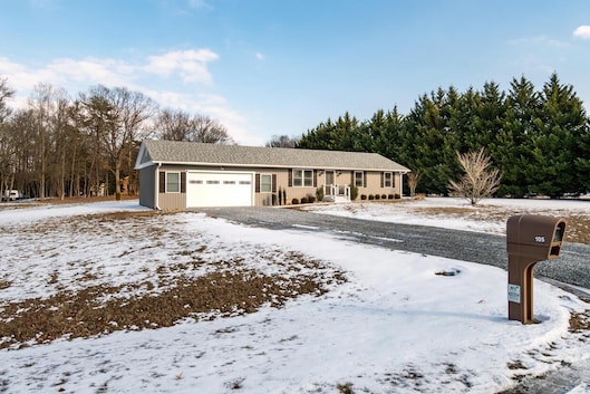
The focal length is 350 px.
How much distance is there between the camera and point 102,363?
333 cm

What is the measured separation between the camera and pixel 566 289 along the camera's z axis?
5462mm

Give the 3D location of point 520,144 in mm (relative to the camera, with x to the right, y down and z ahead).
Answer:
(18694, -4374, 28947)

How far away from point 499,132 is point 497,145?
126cm

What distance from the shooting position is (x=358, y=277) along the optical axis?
6188mm

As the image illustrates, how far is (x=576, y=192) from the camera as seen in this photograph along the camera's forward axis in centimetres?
2717

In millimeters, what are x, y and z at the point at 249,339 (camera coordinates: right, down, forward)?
(-494, 1529, 3780)

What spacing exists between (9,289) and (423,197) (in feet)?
96.3

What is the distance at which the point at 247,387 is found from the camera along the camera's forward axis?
2668 millimetres

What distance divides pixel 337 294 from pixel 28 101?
146 feet

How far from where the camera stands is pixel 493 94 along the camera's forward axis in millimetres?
31483

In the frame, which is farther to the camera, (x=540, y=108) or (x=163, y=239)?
(x=540, y=108)

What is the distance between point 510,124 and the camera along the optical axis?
2896 cm

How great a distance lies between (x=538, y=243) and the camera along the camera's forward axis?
3689mm

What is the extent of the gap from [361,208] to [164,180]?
1120 centimetres

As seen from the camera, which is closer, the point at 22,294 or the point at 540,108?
the point at 22,294

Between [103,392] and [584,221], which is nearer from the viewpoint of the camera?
[103,392]

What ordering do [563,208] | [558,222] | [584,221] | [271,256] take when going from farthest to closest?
[563,208], [584,221], [271,256], [558,222]

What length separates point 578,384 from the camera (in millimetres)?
2738

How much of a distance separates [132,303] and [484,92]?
35788 mm

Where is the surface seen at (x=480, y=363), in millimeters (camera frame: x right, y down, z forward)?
(1574, 1413, 3025)

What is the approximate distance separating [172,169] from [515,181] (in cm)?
2686

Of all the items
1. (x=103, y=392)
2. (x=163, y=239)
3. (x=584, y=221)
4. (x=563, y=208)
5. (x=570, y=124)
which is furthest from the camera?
(x=570, y=124)
